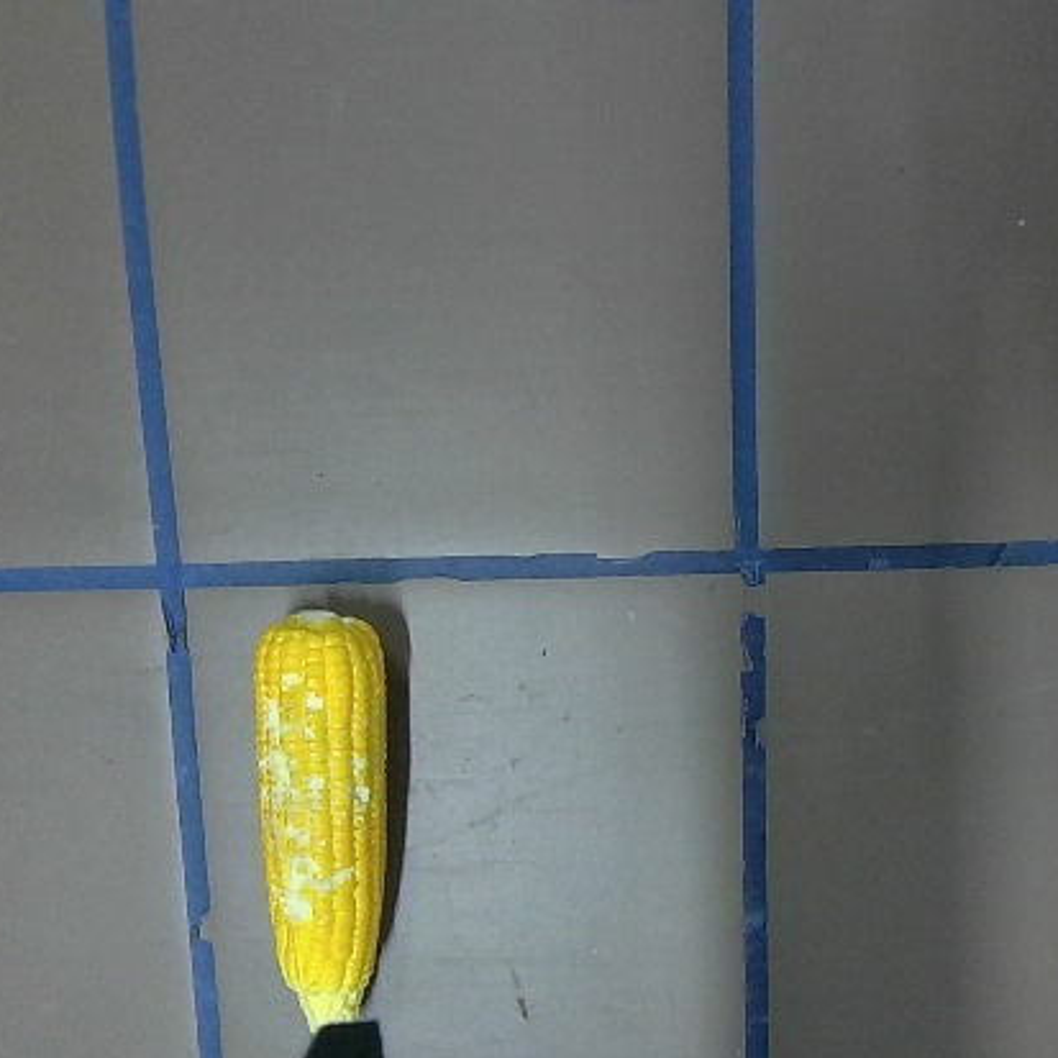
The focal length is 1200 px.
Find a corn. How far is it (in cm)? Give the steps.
Pixel: (321, 690)
Opposite edges: (263, 823), (383, 818)
Size in the image = sqrt((383 - 263)^2 + (823 - 818)^2) = 120 px
Real size: about 4.1 cm
Distance = focal length * real size / size in the image = 1200 * 4.1 / 120 = 41.0 cm
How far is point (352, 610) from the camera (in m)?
0.449
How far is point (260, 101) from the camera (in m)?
0.420
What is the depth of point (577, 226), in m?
0.427
